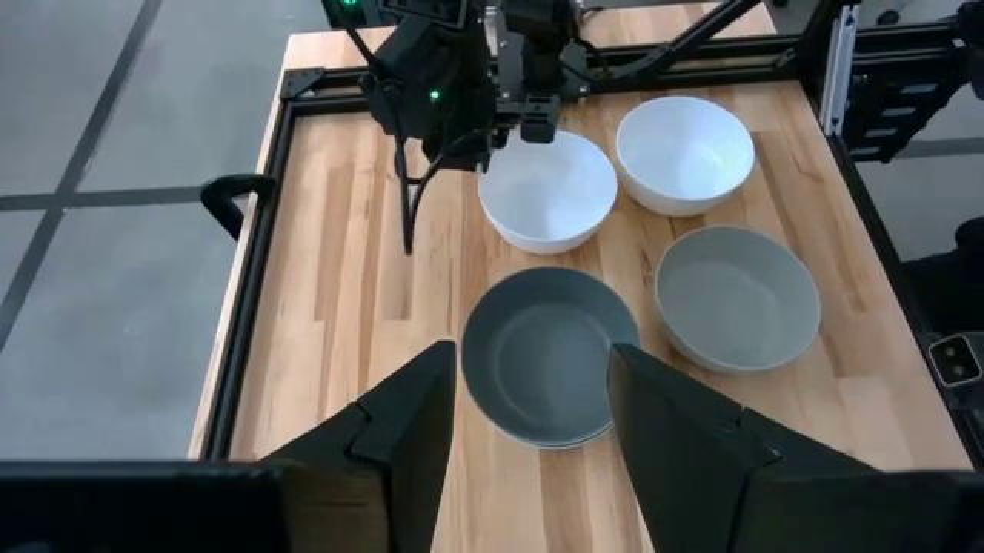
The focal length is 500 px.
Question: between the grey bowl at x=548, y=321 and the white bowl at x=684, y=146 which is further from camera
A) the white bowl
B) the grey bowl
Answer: A)

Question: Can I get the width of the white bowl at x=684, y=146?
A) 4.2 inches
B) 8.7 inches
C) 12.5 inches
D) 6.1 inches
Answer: D)

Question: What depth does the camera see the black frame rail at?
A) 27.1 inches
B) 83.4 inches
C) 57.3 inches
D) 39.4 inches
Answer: A)

